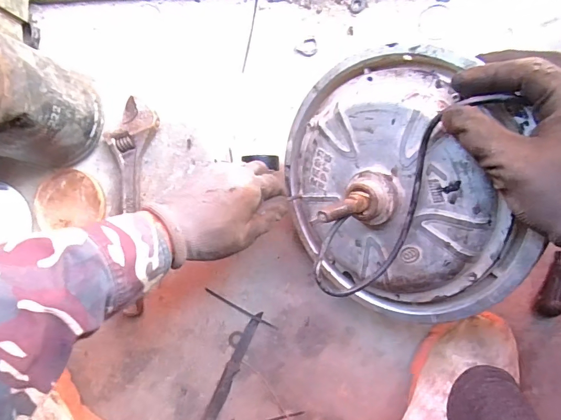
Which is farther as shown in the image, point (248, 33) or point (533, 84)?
point (248, 33)

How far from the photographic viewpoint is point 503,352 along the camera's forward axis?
43.7 cm

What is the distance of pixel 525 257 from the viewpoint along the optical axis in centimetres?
31.3

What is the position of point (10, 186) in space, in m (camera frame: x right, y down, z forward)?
(-0.383, -0.034, 0.565)

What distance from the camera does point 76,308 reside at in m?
0.296

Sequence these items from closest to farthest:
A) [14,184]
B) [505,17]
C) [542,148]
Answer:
[542,148], [505,17], [14,184]

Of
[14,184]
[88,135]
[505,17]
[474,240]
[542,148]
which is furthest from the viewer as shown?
[14,184]

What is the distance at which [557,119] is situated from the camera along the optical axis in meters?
0.256

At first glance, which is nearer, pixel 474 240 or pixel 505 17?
pixel 474 240

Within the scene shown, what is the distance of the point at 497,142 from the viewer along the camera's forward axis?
269 millimetres

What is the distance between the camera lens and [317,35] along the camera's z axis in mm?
497

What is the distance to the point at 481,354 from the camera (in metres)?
0.439

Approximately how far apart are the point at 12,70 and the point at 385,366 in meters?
0.532

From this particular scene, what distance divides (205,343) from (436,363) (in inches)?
11.45

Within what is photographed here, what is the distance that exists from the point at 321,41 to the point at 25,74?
332mm

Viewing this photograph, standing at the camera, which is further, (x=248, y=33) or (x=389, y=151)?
(x=248, y=33)

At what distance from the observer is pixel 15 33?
52.0 centimetres

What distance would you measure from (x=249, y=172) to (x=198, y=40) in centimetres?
22.5

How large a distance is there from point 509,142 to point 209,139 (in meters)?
0.361

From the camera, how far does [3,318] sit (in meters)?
0.257

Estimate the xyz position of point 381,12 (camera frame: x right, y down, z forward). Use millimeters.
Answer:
(123, -241, 485)

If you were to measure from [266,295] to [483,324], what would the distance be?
258 millimetres

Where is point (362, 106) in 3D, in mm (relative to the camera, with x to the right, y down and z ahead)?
(73, -93, 357)
